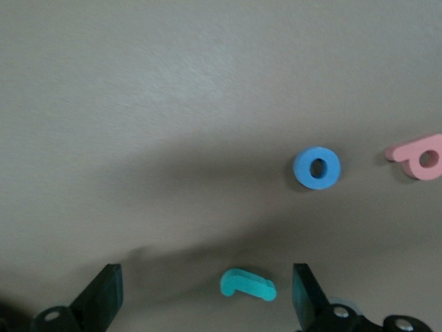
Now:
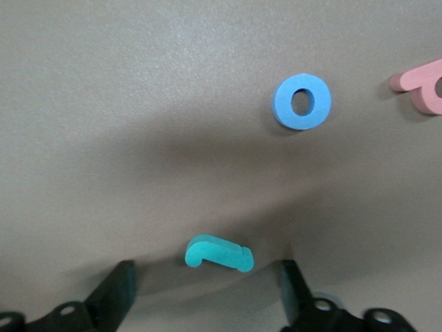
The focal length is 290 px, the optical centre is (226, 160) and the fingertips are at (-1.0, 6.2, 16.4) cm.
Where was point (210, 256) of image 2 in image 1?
[241, 287]
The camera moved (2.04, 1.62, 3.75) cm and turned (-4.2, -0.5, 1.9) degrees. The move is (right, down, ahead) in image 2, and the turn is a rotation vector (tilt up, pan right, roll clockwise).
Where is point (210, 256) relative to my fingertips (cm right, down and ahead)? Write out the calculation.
Match in image 1: (241, 287)
Lens distortion: small
Corrected for the turn = (241, 287) rotated by (4.2, 0.5, -1.9) degrees = (247, 262)
Shift in x = 247 - 210 = 37 px
Pixels from centre = 247 - 226 = 21 px
Depth = (focal length · move right - pixels from centre · move ahead) / shift = (290 · 2.04 - 21 · 3.75) / 37 = (591.6 - 78.75) / 37 = 512.85 / 37 = 13.9 cm
Right of the camera = (x - centre x) · depth / focal length = (210 - 226) · 13.9 / 290 = -0.8 cm
Down from the camera = (y - centre y) · depth / focal length = (256 - 160) · 13.9 / 290 = 4.6 cm
From the fingertips = (right, down, depth) - fingertips = (-0.8, 4.6, 13.9) - (-1.0, 6.2, 16.4) = (0.2, -1.6, -2.5) cm
If I closed now, would that point be between the fingertips? no
